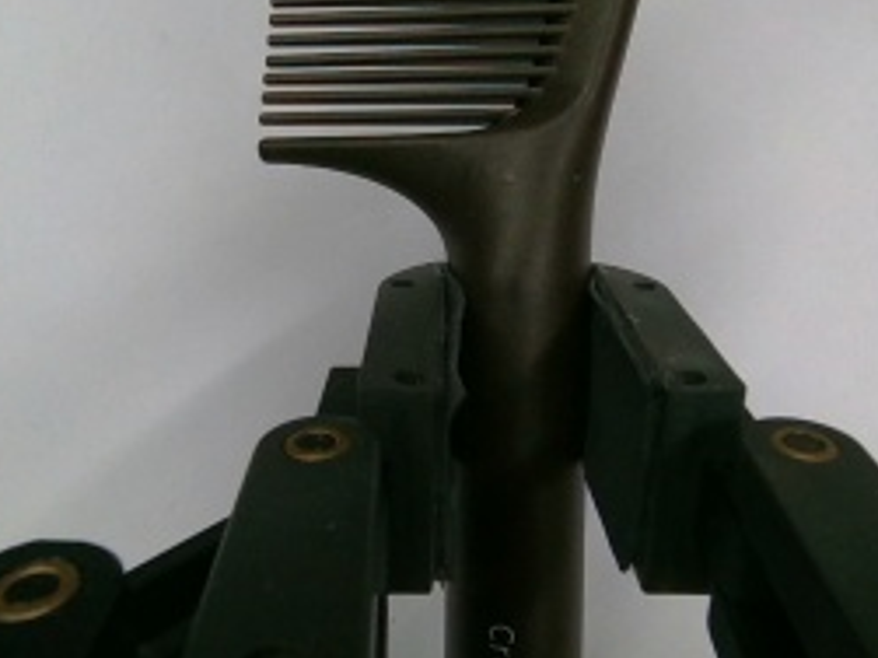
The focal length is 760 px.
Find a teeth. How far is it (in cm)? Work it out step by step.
Position in the image: (418, 40)
Endpoints: (271, 19), (564, 19)
Size in pixels = 564 - 271 = 293 px
Actual size ~ 3.8 cm
Depth = focal length * actual size / size in pixels = 760 * 3.8 / 293 = 9.9 cm
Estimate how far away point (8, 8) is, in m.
0.182
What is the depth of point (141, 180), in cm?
17.0
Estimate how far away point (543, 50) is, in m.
0.096
